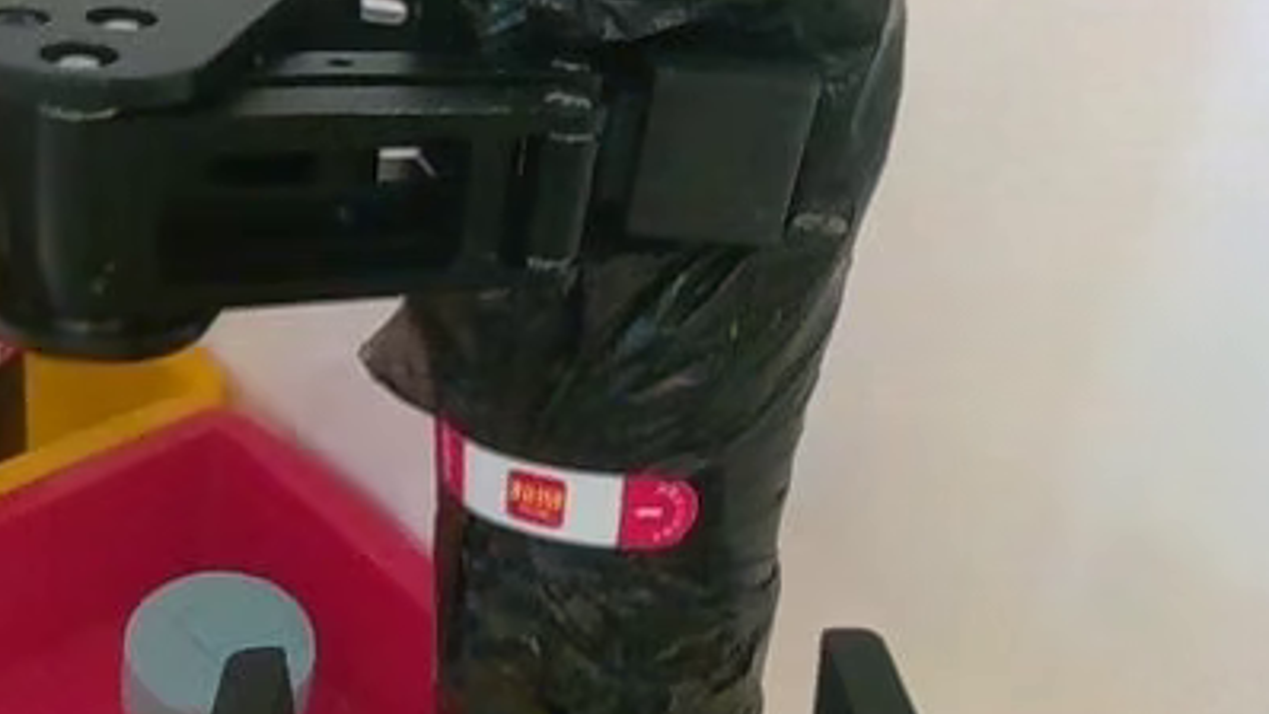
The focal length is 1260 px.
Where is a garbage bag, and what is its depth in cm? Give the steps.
Pixel: (645, 403)
Edge pixels: (369, 367), (803, 417)
Size in pixels = sqrt((803 - 369)^2 + (417 - 367)^2) = 437 px
Physical size: about 5.2 cm
Depth = focal length * physical size / size in pixels = 1260 * 5.2 / 437 = 15.0 cm
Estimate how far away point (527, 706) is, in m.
0.16
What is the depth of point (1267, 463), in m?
0.23
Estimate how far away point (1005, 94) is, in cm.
23.6
